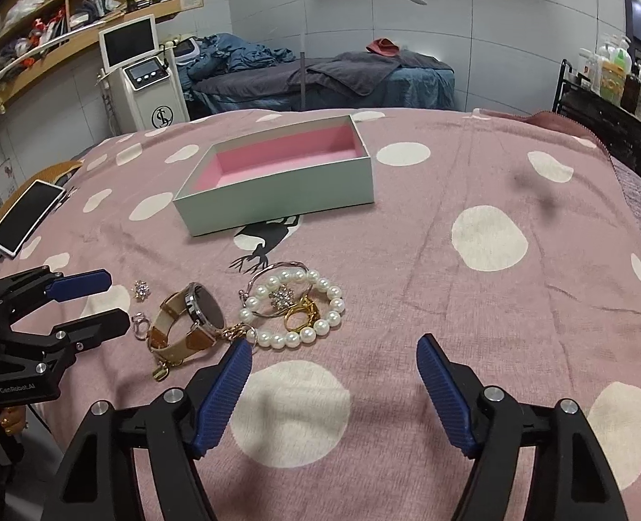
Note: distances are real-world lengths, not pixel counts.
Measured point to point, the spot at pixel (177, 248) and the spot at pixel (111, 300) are 89 millimeters apart.
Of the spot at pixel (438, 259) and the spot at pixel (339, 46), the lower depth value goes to the spot at pixel (438, 259).
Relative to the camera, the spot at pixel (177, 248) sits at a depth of 266 millimeters.
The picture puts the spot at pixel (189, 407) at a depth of 69 millimeters.
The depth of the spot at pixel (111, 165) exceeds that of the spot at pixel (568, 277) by 366 millimeters.
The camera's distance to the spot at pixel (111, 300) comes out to 212 millimeters.
